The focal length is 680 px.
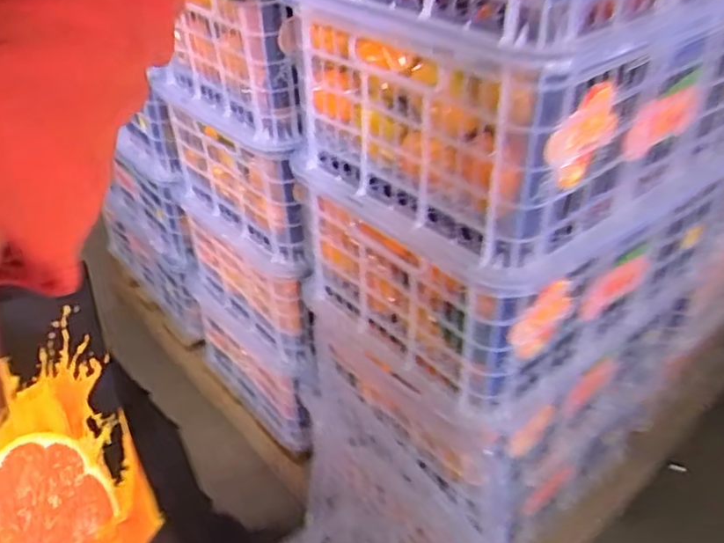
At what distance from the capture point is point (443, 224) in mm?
573

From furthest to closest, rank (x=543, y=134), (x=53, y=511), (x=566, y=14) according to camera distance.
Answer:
1. (x=543, y=134)
2. (x=566, y=14)
3. (x=53, y=511)

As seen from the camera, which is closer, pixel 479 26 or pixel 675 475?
pixel 479 26

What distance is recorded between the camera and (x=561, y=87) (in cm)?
45.5

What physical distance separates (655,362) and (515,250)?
0.59 metres

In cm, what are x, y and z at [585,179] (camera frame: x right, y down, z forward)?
(17.7, -7.4, 54.3)

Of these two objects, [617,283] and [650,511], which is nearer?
[617,283]

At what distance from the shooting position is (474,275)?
0.55m

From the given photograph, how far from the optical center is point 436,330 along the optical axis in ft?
2.11

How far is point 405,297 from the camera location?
0.67 metres

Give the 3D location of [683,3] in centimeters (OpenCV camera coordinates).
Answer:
(25.0, -20.9, 52.7)

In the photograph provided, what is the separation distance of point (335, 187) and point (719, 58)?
1.195 feet

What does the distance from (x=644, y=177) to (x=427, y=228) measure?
19.5 cm

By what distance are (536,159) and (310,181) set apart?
27.9 centimetres

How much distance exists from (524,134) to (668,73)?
0.17 m

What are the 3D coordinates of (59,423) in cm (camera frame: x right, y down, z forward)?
(-13.2, 6.6, 29.7)

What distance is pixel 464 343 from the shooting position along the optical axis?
2.002ft

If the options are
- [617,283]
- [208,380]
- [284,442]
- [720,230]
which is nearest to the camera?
[617,283]

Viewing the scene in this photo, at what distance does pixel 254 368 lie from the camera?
3.453 feet

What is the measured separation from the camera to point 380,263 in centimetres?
67.4

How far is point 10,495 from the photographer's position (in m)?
0.27

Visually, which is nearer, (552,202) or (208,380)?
(552,202)

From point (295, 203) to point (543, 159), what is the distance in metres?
0.37
